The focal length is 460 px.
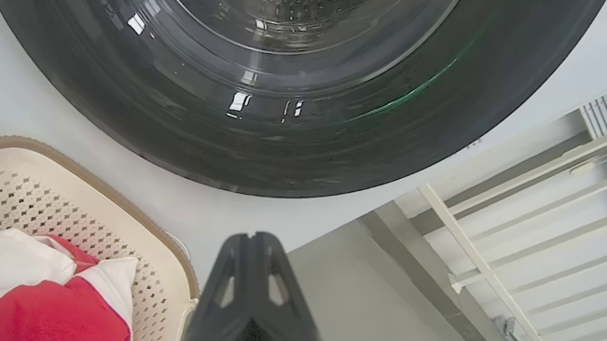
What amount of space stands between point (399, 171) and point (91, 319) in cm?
35.4

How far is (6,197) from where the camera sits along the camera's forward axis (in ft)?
1.56

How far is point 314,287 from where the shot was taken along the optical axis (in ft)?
4.15

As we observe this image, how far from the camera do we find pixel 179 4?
443mm

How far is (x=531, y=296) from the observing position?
2.13 meters

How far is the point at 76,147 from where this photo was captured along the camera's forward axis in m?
0.51

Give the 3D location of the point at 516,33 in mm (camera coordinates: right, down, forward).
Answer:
(180, -117, 411)

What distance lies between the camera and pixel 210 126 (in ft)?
1.55

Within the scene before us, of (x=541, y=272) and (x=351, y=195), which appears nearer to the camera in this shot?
(x=351, y=195)

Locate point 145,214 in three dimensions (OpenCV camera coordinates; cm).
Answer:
(-19.8, 5.5, 54.7)

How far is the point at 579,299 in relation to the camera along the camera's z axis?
6.846 feet

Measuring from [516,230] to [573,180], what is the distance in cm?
29.5

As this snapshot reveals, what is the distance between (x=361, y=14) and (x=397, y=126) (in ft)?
0.38

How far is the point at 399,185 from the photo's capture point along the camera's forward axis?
511 mm

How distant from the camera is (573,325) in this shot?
2.15 metres

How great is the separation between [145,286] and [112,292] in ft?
0.30

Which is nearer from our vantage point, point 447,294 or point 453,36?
point 453,36

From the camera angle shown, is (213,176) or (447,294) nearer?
(213,176)

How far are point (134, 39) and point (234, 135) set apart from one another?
139 mm

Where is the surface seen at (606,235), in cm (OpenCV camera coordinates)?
(125.0, 27.1, 195.9)

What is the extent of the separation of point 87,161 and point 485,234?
1.83 meters
